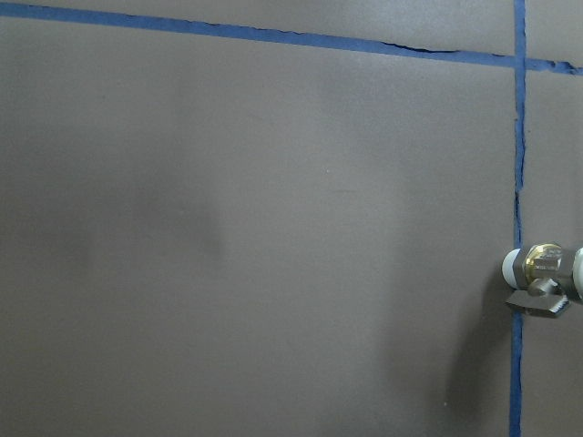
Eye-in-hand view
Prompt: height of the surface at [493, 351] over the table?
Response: Its height is 0.000 metres.

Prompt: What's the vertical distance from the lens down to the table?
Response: It's 0.308 metres up.

